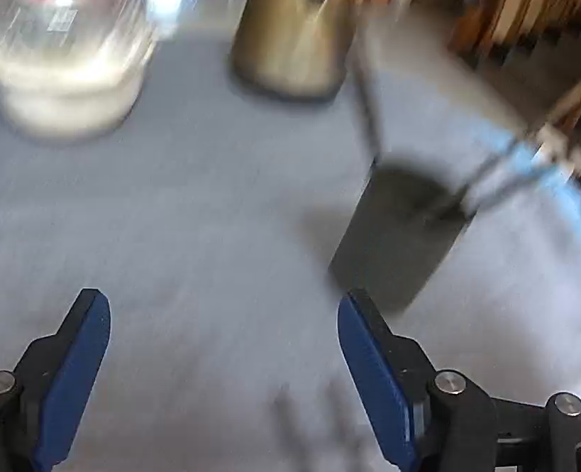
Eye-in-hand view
### Tell me how far into the scene the grey tablecloth located at (115, 236) sits, measured from the camera.
Approx. 12.5 in

### I need to know if the brass kettle located at (292, 25) is closer than 30 in to the camera.
Yep

### Tell which is farther away: pixel (175, 273) or the dark grey utensil cup located at (399, 236).
Pixel (175, 273)

### Is pixel (439, 18) farther from the camera than pixel (349, 320), or is it the other way around?
Pixel (439, 18)

### depth of pixel (78, 284)
Approx. 10.9 in

### Give me the range from the camera to pixel (33, 211).
Approx. 12.1 in

### What's the z-distance of pixel (548, 111) from the camera?
Approx. 88.6 in

